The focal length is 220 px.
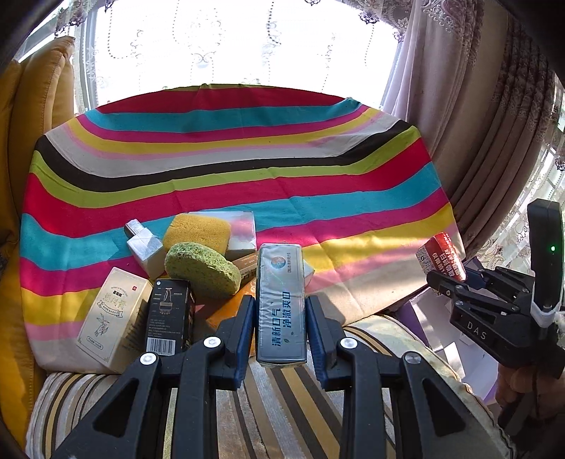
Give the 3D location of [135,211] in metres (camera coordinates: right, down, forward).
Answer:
(-0.235, -0.055, 0.301)

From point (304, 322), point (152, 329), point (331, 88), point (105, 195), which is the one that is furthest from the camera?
point (331, 88)

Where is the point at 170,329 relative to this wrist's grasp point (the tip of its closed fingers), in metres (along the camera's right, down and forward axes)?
(-0.094, 0.039, 0.032)

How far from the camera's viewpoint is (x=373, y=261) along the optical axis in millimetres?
299

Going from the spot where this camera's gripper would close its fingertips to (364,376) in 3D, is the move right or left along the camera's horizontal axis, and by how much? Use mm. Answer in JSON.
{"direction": "right", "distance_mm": 28}

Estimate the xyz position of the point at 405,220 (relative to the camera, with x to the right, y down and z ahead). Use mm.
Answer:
(255, -48, 385)

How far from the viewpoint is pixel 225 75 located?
1.590 ft

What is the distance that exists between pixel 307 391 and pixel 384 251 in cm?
25.6

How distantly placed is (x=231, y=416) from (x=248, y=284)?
13.2 centimetres

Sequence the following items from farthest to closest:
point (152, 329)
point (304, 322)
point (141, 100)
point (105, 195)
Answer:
point (141, 100) → point (105, 195) → point (152, 329) → point (304, 322)

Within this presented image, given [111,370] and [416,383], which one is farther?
[111,370]

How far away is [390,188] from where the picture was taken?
451 mm

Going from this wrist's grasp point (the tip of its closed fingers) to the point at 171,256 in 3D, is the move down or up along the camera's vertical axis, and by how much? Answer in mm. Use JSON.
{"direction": "up", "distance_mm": 24}

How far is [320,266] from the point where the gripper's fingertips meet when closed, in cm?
16.0

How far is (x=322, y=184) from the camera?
0.417 meters

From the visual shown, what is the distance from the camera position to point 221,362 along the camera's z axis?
0.071 metres

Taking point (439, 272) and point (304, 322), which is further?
point (439, 272)

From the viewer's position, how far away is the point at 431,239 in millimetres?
181

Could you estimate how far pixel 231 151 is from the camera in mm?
467

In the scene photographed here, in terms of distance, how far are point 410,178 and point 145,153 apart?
2.066 ft

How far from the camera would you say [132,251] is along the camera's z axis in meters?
0.212

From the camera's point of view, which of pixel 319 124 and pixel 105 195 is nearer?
pixel 105 195

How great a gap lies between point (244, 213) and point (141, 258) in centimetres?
14.0

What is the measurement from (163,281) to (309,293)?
0.162 metres

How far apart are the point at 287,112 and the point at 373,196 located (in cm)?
36.7

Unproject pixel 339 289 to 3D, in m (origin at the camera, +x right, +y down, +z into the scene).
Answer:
(0.076, 0.056, 0.261)

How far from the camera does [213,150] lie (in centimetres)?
46.1
